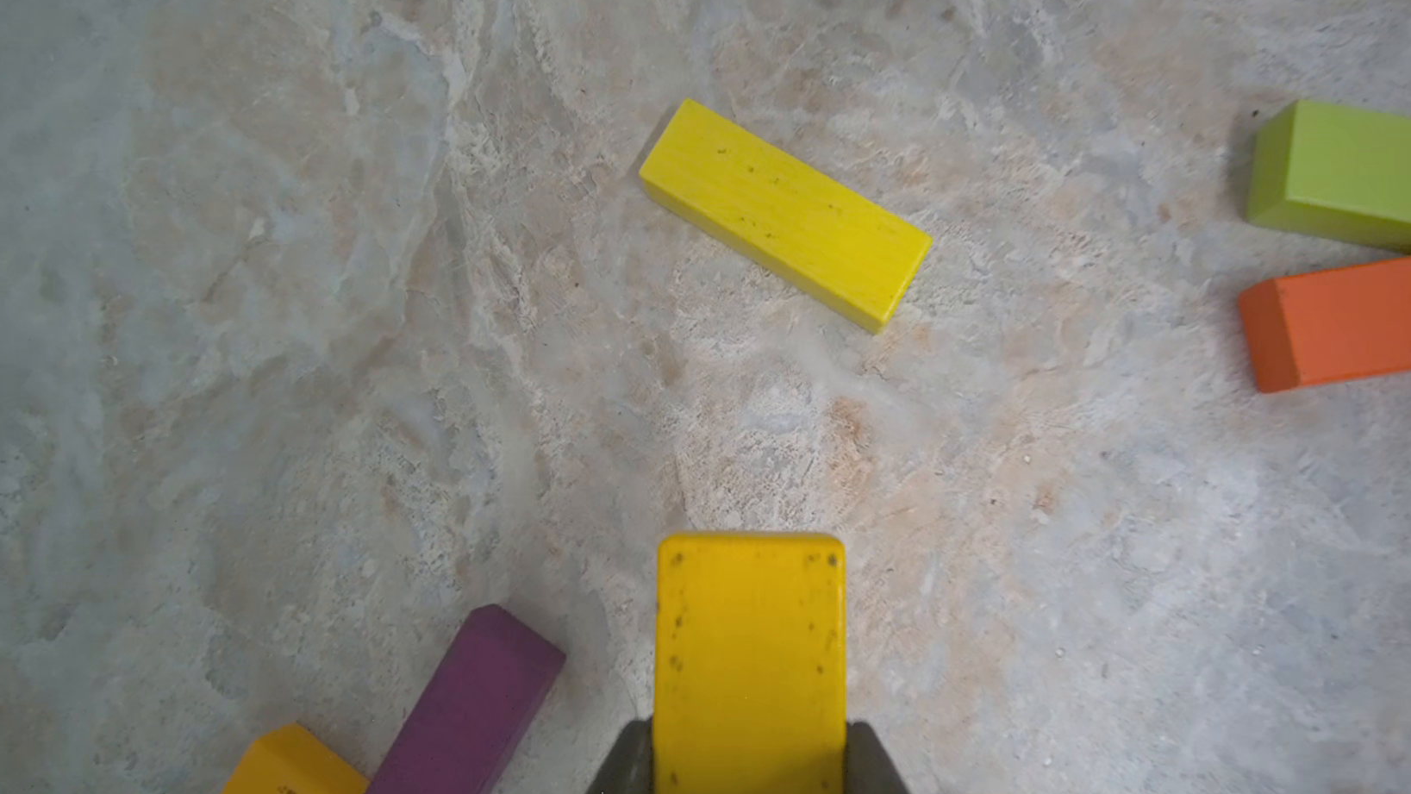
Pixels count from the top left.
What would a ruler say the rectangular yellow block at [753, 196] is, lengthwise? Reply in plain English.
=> Estimated 88 mm.
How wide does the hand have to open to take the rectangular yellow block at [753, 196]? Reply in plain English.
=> Around 31 mm, I'd say.
